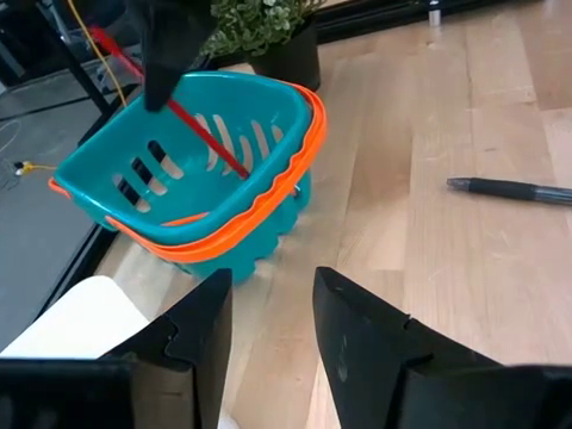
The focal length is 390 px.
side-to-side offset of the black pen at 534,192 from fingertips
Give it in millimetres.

right 185 mm

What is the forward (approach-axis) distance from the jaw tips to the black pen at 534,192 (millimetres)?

150 mm

